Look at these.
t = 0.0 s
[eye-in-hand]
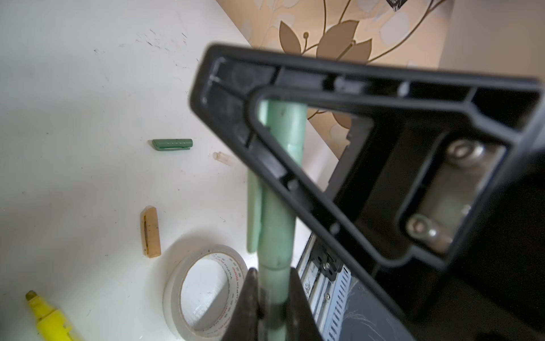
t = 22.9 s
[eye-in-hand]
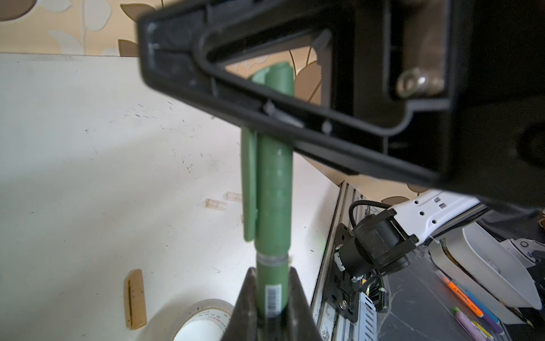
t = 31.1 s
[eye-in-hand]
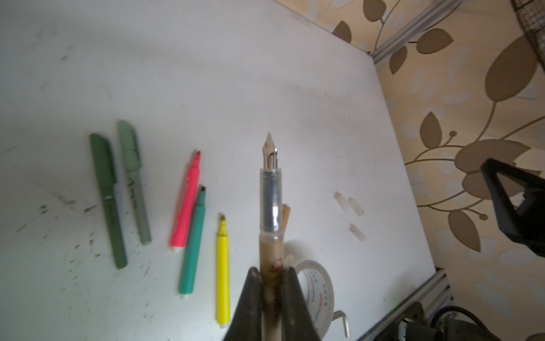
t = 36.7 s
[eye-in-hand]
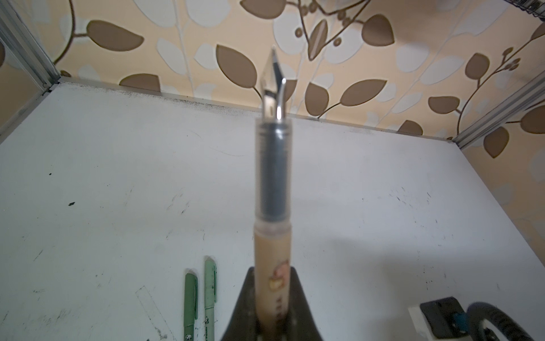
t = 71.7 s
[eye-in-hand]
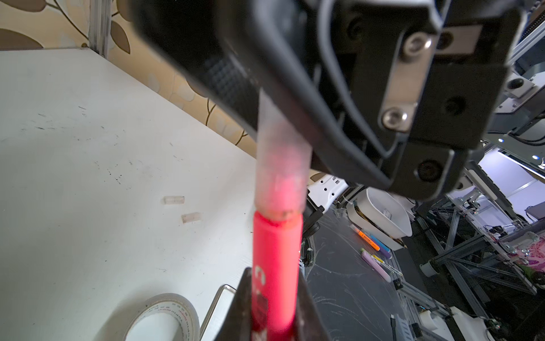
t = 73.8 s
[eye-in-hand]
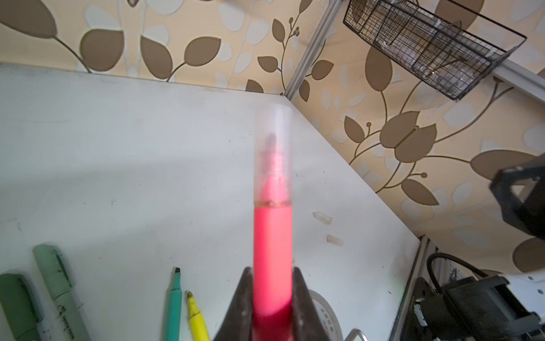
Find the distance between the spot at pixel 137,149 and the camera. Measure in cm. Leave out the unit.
33.7
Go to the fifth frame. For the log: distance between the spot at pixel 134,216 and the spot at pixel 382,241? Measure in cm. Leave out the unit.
82.7
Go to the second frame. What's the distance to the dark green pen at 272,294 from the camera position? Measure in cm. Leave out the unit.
6.2
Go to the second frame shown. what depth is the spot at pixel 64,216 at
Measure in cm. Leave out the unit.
24.1
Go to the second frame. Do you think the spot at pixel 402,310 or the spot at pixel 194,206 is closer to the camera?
spot at pixel 194,206
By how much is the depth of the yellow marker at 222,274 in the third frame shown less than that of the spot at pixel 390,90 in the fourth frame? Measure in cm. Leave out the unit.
26.8
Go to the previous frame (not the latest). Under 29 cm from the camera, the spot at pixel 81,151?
nope
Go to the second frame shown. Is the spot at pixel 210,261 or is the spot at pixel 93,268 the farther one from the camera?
spot at pixel 210,261
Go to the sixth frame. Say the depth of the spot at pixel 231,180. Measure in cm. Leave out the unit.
39.0
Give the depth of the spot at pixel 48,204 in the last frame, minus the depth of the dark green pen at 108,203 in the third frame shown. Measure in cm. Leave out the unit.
3.5
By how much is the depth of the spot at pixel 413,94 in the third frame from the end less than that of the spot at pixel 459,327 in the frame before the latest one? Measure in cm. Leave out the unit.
12.7
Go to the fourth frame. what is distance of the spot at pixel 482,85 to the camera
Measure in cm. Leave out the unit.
50.6
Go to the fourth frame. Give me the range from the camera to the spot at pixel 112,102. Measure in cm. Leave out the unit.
42.4
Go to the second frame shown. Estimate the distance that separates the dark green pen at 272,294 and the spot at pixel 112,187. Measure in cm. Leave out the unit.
33.4
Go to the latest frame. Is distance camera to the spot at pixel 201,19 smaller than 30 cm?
nope
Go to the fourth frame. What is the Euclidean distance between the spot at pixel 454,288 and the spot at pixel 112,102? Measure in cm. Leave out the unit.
78.1
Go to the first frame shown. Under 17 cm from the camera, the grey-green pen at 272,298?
yep
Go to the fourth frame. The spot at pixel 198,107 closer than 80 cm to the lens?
yep
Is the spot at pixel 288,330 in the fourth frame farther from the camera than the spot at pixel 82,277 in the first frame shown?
nope
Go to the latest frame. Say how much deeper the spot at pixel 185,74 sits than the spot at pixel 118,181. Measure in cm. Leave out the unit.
26.6
